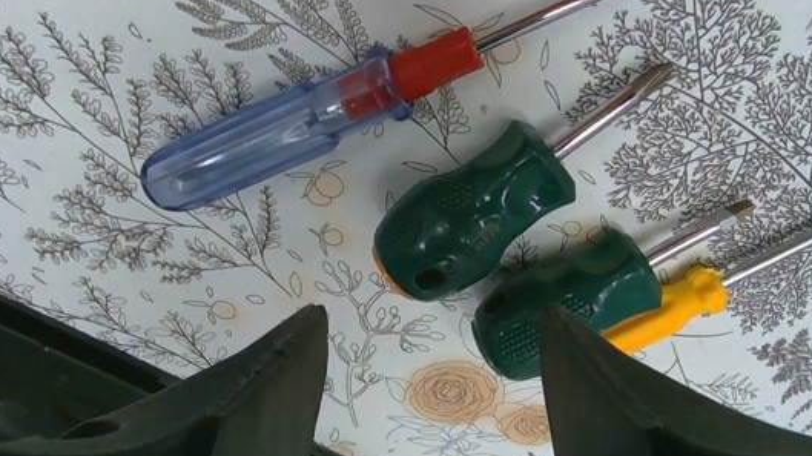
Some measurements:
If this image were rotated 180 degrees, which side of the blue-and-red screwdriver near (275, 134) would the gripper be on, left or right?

left

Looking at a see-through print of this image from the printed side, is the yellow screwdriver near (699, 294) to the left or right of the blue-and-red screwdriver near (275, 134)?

right

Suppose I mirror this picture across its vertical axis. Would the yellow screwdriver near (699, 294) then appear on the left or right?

left

